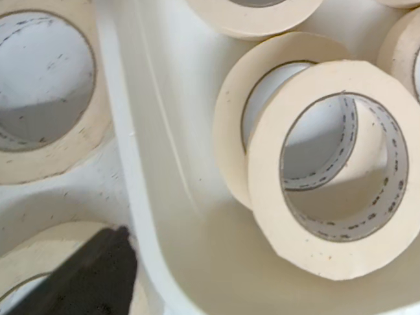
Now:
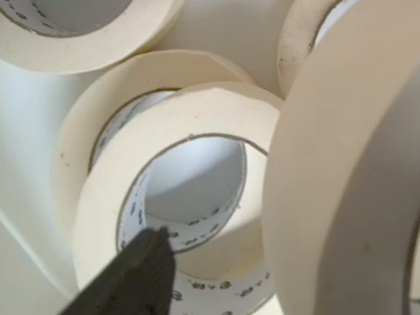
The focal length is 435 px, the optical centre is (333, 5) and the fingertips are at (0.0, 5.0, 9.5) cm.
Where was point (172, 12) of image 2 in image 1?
[317, 8]
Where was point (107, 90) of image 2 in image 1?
[270, 51]
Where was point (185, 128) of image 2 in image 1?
[340, 85]
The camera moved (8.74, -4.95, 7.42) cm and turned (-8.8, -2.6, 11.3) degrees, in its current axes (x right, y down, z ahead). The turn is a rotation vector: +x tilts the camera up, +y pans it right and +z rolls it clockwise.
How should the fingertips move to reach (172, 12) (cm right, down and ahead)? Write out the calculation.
Match in image 1: (317, 8)
Lens distortion: small
With the camera's turn undone = (317, 8) rotated by (8.8, 2.6, -11.3) degrees = (331, -58)
Parallax in x = 331 - 172 = 159 px
Pixels from centre = 331 - 333 = -2 px
Depth = (focal length * move right - pixels from centre * move ahead) / parallax = (435 * 8.74 - (-2) * 7.42) / 159 = (3801.9 - (-14.84)) / 159 = 3816.74 / 159 = 24.0 cm
Right of the camera = (x - centre x) * depth / focal length = (172 - 333) * 24.0 / 435 = -8.9 cm
Down from the camera = (y - centre y) * depth / focal length = (12 - 5) * 24.0 / 435 = 0.4 cm
From the fingertips = (right, down, depth) - fingertips = (-8.9, 0.4, 24.0) - (0.0, 5.0, 9.5) = (-8.9, -4.6, 14.5) cm
Between the fingers? no
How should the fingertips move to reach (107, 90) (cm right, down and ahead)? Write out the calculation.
Match in image 1: (270, 51)
Lens distortion: small
With the camera's turn undone = (270, 51) rotated by (8.8, 2.6, -11.3) degrees = (294, -6)
Parallax in x = 294 - 107 = 187 px
Pixels from centre = 294 - 333 = -39 px
Depth = (focal length * move right - pixels from centre * move ahead) / parallax = (435 * 8.74 - (-39) * 7.42) / 187 = (3801.9 - (-289.38)) / 187 = 4091.28 / 187 = 21.9 cm
Right of the camera: about -11.4 cm
Down from the camera: about 4.0 cm
From the fingertips = (right, down, depth) - fingertips = (-11.4, 4.0, 21.9) - (0.0, 5.0, 9.5) = (-11.4, -1.0, 12.4) cm
Between the fingers? no
